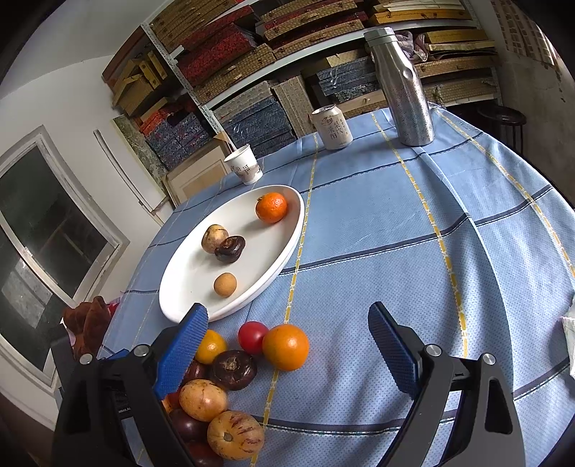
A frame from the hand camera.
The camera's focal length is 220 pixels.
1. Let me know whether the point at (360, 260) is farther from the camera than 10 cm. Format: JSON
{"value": true}
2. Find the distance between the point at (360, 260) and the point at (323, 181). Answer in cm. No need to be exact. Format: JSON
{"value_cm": 19}
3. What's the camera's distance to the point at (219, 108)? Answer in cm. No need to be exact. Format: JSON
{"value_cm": 117}
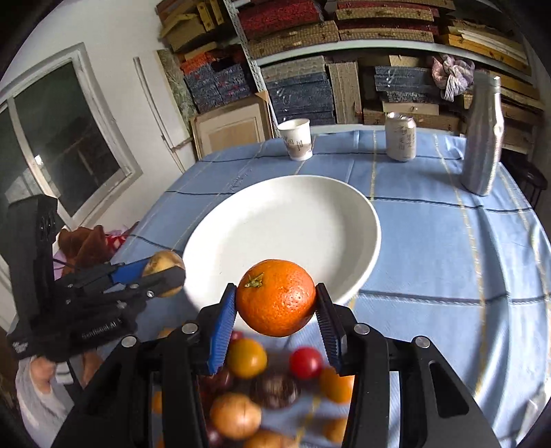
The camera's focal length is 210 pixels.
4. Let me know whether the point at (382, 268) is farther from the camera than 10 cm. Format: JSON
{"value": true}
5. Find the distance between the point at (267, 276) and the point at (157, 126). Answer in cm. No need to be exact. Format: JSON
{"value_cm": 157}
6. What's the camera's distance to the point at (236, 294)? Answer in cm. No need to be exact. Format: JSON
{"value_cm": 11}
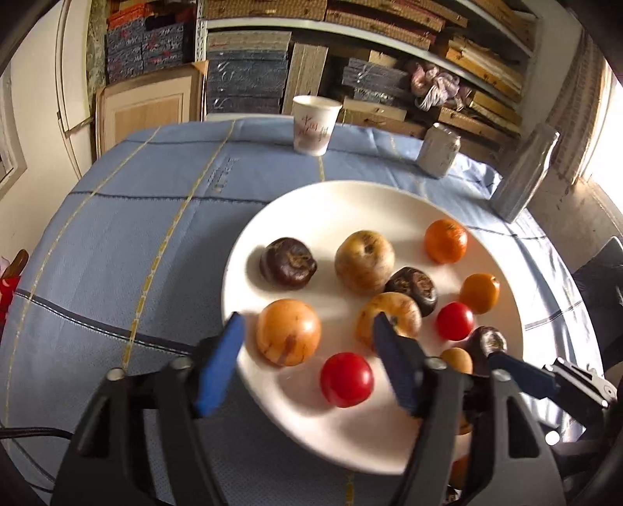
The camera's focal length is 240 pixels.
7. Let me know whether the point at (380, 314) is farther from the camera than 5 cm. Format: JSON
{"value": true}
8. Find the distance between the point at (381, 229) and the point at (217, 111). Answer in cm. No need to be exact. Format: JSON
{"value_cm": 116}
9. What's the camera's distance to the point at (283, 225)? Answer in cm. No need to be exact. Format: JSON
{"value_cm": 20}
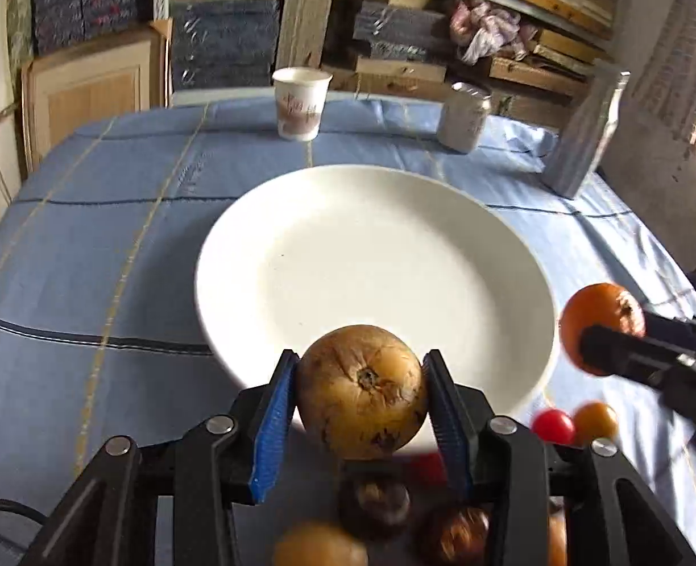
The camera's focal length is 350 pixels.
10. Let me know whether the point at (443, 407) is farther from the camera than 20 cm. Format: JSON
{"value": false}
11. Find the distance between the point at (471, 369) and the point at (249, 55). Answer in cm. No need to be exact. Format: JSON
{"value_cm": 125}
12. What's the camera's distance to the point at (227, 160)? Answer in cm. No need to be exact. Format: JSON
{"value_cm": 37}
